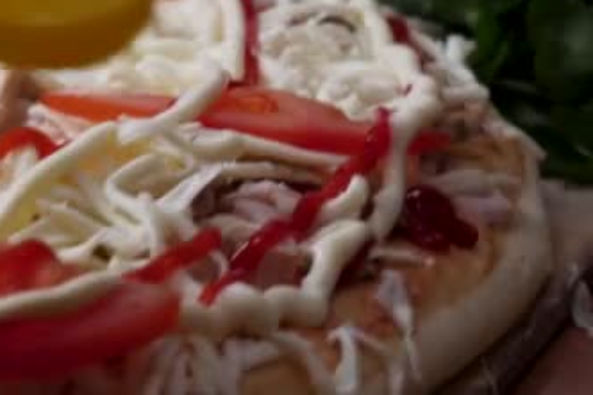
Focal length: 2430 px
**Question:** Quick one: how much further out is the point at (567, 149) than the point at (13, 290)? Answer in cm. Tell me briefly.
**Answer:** Something like 10 cm.

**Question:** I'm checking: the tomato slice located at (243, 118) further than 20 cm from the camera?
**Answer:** Yes

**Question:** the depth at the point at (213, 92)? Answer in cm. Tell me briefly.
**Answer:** Close to 38 cm.

